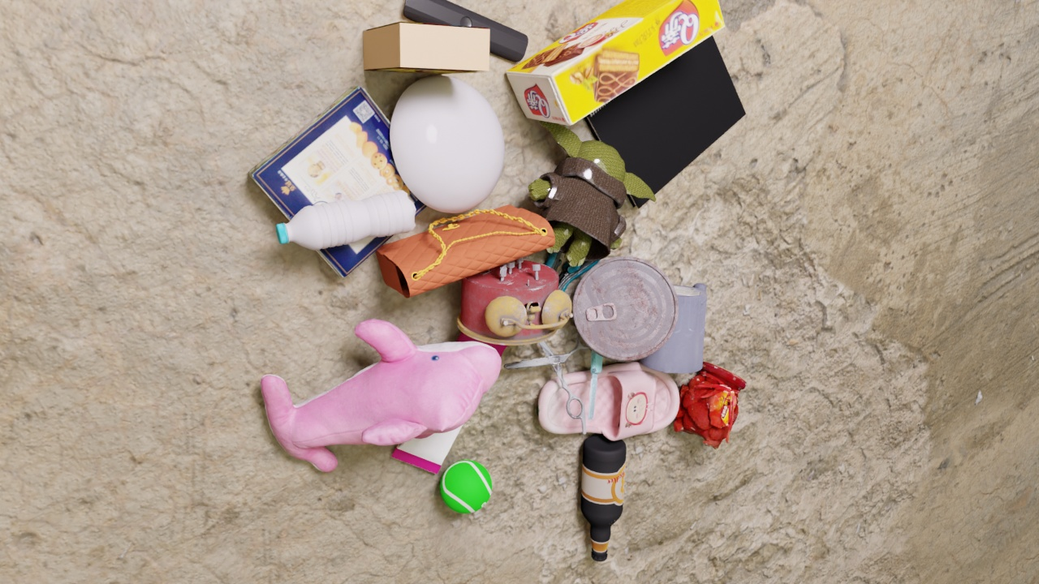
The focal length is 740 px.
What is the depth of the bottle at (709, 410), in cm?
106.4
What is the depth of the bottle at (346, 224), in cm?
74.8
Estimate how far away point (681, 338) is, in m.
0.980
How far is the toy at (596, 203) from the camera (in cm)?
88.3
